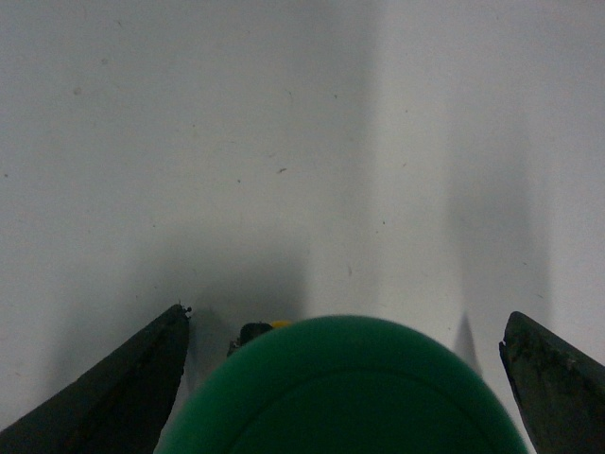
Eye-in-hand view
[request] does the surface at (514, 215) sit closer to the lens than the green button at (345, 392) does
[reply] Nope
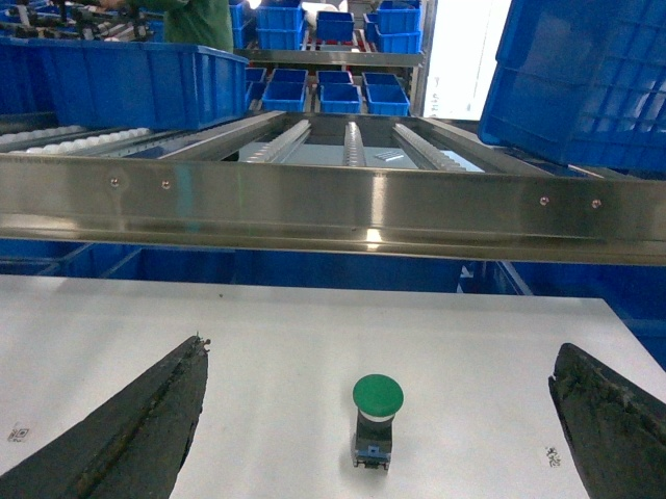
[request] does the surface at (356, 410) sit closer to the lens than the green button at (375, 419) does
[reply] Nope
